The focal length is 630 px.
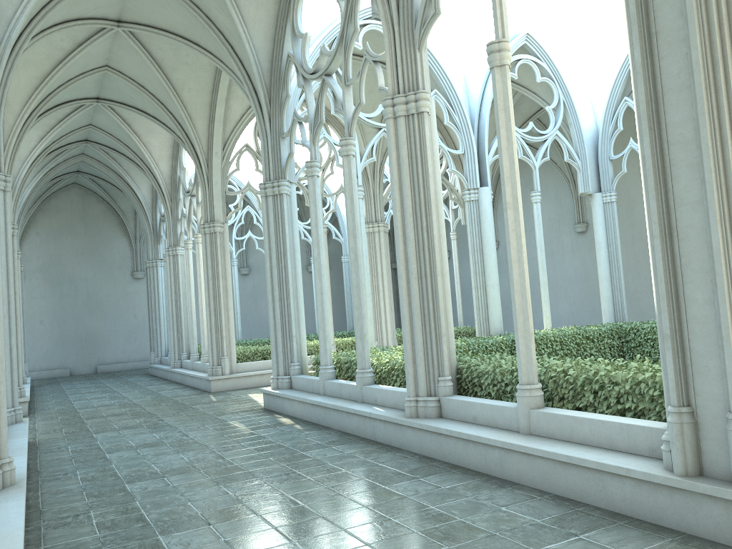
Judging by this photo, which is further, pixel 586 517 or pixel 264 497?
pixel 264 497

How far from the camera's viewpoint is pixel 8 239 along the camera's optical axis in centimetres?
951

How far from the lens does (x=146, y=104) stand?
1590 centimetres

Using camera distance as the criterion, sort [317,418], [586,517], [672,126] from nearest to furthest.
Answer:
[672,126], [586,517], [317,418]

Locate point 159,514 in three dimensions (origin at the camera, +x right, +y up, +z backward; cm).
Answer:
(-176, -204, -540)

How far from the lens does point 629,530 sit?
4211 mm

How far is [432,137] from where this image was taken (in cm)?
753

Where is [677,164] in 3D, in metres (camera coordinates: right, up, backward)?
(2.06, 0.73, -4.19)

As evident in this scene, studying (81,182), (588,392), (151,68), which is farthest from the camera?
(81,182)

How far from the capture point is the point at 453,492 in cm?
538

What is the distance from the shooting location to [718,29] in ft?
12.9

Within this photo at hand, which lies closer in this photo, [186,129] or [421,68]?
[421,68]

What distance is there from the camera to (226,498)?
18.8 feet

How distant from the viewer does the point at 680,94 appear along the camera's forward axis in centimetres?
415

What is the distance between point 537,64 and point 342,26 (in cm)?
747

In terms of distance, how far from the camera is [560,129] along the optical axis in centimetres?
2089

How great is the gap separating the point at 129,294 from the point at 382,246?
13824 millimetres

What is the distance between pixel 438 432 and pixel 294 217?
6109 mm

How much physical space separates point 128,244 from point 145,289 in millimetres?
2023

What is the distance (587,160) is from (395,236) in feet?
31.2

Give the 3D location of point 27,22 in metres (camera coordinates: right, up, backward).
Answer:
(-5.25, 3.91, -9.83)

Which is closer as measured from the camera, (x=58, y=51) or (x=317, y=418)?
(x=317, y=418)

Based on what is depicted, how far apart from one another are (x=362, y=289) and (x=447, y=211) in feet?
42.9
